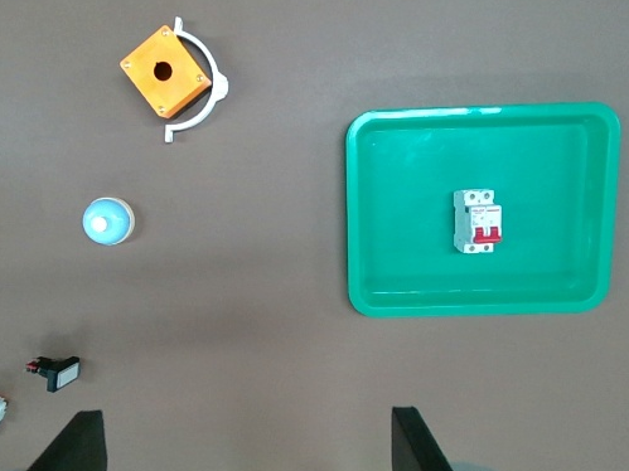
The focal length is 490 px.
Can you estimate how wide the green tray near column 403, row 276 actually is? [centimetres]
approximately 33.1 cm

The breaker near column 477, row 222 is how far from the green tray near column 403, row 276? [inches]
approximately 4.9 in

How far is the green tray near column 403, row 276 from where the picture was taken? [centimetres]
approximately 65.5 cm

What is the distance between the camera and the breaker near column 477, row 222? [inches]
approximately 22.7 in

